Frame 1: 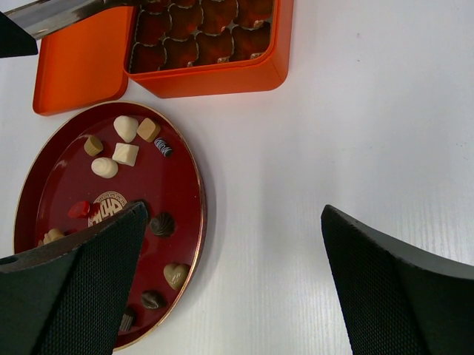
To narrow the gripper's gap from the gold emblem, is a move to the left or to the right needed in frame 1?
Left.
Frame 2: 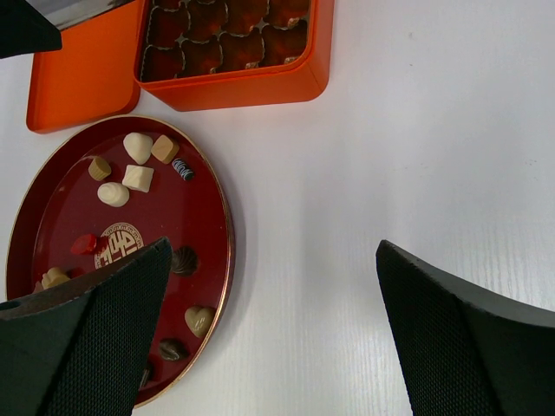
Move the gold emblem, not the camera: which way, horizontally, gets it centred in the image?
Right.
